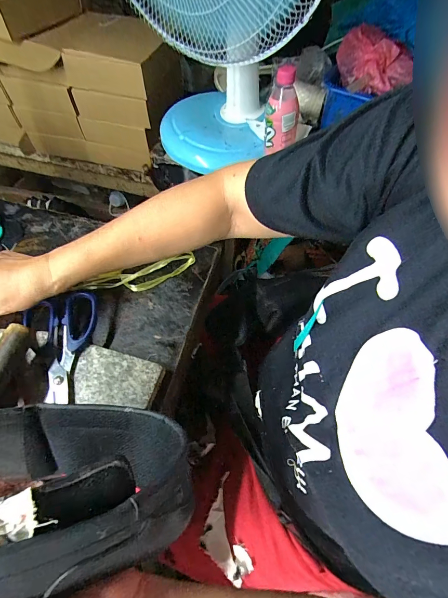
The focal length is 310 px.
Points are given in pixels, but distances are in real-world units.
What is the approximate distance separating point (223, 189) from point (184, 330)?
0.567 feet

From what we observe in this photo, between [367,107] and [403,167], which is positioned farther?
[367,107]

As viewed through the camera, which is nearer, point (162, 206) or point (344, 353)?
point (344, 353)

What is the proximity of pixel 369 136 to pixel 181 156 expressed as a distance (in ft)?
1.711

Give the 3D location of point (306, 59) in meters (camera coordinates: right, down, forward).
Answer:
(0.191, -0.556, 0.718)

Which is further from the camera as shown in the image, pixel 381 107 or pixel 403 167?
pixel 381 107

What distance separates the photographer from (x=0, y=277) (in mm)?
324

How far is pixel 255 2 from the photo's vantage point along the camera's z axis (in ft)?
1.479

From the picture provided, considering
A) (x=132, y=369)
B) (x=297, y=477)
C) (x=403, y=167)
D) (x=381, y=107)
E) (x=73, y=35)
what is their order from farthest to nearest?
(x=73, y=35)
(x=132, y=369)
(x=297, y=477)
(x=381, y=107)
(x=403, y=167)

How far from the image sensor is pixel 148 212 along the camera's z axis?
13.42 inches

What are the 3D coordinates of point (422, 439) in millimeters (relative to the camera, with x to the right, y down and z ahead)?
(116, 82, 181)

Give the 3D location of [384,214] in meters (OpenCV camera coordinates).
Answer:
(0.116, -0.061, 0.224)

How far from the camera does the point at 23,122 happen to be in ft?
3.064

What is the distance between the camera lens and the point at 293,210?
0.283 metres

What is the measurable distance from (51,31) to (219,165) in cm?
58.0

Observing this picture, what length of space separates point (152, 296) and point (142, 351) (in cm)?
7.5

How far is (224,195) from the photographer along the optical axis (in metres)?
0.333

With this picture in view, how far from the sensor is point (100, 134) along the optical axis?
0.881 m

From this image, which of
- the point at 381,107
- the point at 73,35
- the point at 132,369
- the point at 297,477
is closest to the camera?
the point at 381,107

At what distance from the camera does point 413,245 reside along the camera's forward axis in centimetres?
20.3

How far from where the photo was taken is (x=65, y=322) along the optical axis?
14.31 inches

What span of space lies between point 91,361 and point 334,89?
2.045 ft

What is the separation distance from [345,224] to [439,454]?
0.174m
